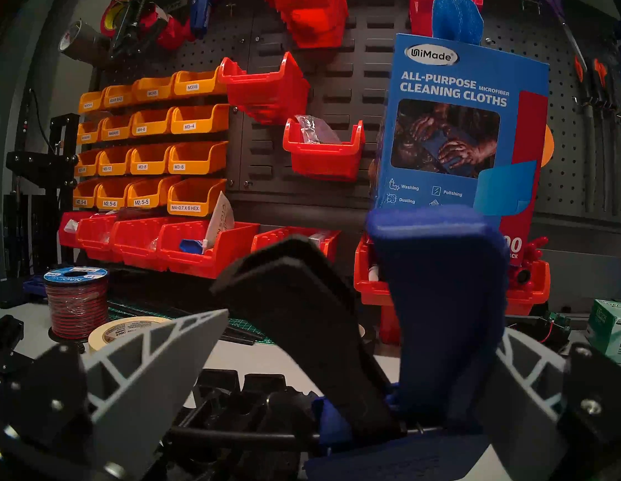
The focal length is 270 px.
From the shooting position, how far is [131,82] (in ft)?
1.991

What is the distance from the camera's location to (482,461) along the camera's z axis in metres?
0.180

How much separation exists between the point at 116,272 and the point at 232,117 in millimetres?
420

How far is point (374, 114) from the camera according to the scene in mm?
483

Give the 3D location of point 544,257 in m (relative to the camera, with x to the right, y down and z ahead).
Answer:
(0.404, 0.029, 0.406)

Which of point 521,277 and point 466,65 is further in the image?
point 521,277

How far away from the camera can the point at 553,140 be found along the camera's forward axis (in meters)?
0.410

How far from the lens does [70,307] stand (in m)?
0.317

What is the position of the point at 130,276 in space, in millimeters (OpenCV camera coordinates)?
(-400, 79, 576)

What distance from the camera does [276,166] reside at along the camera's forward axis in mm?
536

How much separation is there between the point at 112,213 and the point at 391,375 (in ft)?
1.967

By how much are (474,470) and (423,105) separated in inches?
13.54

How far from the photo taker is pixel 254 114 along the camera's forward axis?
44.4 centimetres

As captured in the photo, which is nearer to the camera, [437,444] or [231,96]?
[437,444]

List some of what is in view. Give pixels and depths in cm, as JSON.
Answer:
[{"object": "blue-and-black trigger handle", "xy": [444, 294], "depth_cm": 5.8}]

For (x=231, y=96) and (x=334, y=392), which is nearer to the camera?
(x=334, y=392)

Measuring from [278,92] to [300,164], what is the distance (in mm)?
110

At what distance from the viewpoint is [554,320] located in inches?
13.89
